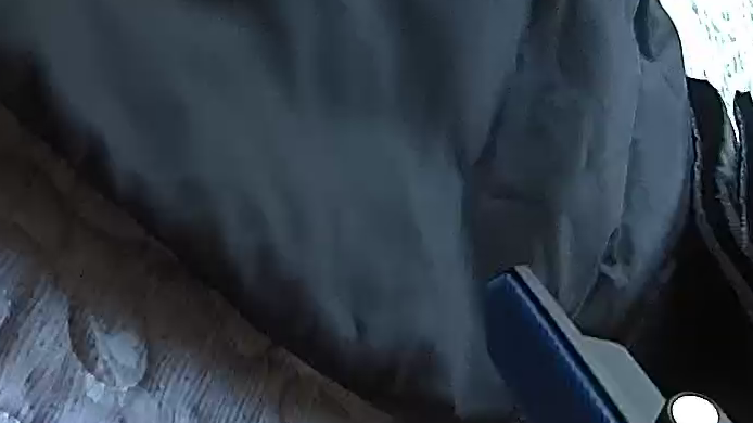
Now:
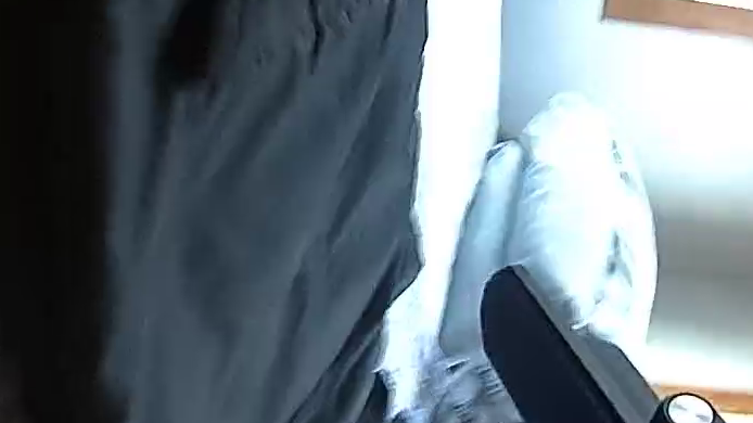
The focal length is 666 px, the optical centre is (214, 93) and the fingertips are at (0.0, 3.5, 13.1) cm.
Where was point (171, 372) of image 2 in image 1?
[172, 73]
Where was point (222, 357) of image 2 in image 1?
[270, 37]
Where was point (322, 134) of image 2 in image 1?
out of view
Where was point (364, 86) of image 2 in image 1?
out of view
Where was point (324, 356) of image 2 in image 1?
[506, 28]
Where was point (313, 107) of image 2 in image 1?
out of view
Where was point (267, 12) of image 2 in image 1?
out of view
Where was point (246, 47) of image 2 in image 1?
out of view
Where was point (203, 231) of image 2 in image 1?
out of view
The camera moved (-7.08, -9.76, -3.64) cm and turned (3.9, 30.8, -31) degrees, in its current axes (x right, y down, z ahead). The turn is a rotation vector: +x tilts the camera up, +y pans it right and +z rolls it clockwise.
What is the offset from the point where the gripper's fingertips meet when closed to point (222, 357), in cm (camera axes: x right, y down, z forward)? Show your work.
In image 1: (270, 37)
Lens distortion: small
Corrected for the turn = (270, 37) rotated by (-3.9, -30.8, 31) degrees = (-79, 16)
Disparity in y = 16 - 357 = -341 px
Pixels from centre = 16 - 93 = -77 px
Depth = (focal length * move down - pixels from centre * move ahead) / disparity = (666 * (-9.76) - (-77) * (-3.64)) / (-341) = (-6500.16 - 280.28) / (-341) = -6780.44 / (-341) = 19.9 cm
Right of the camera ~ 0.3 cm
Down from the camera ~ 8.3 cm
Offset = (right, down, depth) - fingertips = (0.3, 8.3, 19.9) - (0.0, 3.5, 13.1) = (0.3, 4.8, 6.8) cm
Would the fingertips close on that exact spot? no
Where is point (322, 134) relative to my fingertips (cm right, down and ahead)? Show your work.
In image 1: out of view, so can't triangulate
Depth ~ 20.4 cm
Right of the camera = (x - centre x) * depth / focal length = (322 - 214) * 20.4 / 666 = 3.3 cm
Down from the camera = (y - centre y) * depth / focal length = (134 - 93) * 20.4 / 666 = 1.3 cm
Offset = (right, down, depth) - fingertips = (3.3, 1.3, 20.4) - (0.0, 3.5, 13.1) = (3.3, -2.2, 7.3) cm
Would the fingertips close on that exact spot? no
